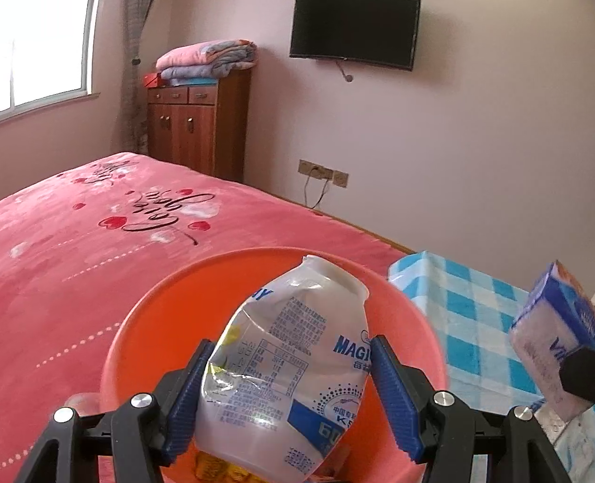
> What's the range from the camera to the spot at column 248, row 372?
3.5 in.
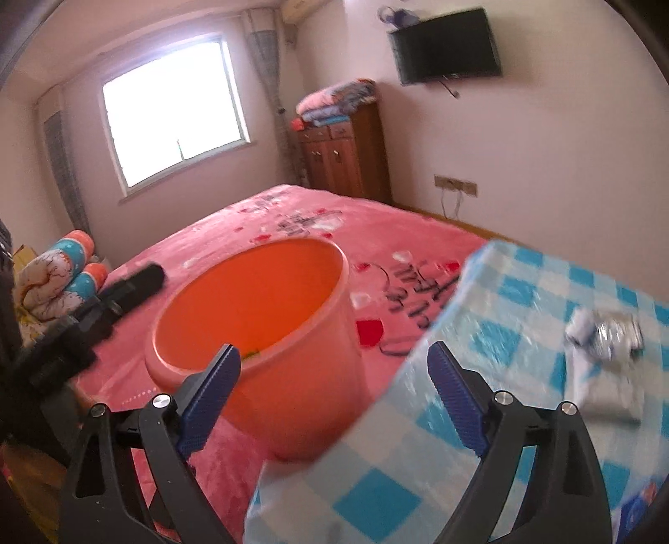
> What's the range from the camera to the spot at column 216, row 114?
81.5 in.
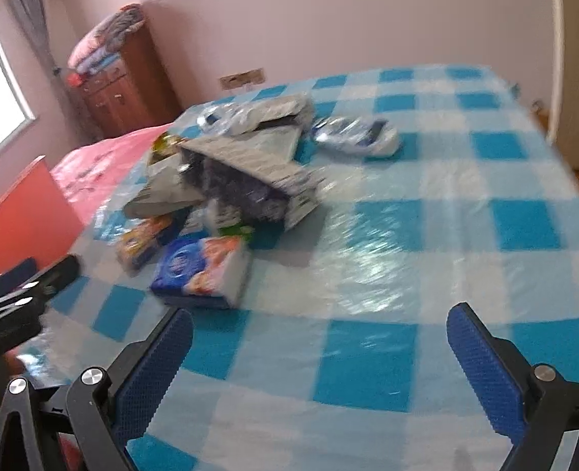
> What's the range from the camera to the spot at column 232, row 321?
8.5 in.
